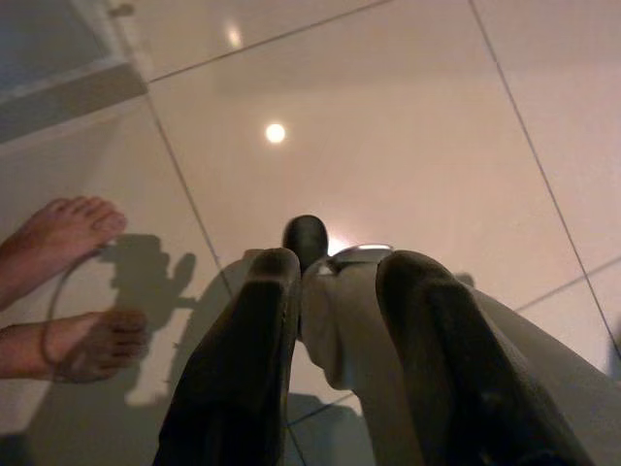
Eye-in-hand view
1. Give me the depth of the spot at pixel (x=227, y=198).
It's roughly 24.3 in from the lens.
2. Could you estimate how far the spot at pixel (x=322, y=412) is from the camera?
I'd say 24.2 in.
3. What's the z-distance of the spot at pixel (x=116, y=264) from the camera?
Estimated at 23.4 in.
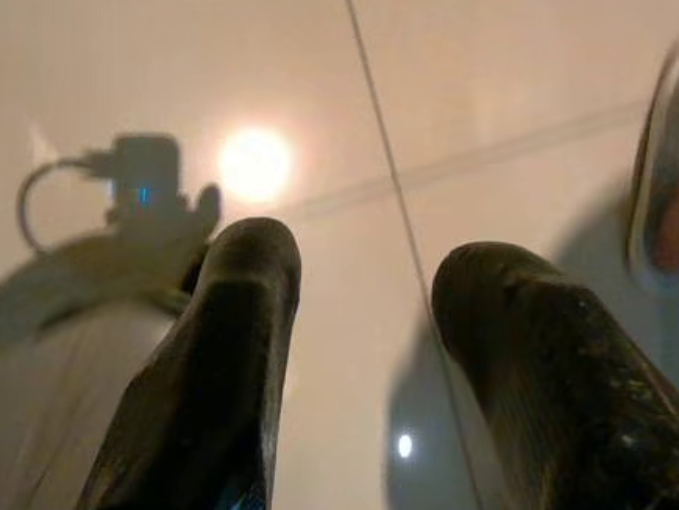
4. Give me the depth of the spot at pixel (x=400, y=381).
It's roughly 25.8 in from the lens.
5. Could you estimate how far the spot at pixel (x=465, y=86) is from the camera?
I'd say 24.1 in.
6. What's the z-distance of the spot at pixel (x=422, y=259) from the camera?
Estimated at 25.1 in.
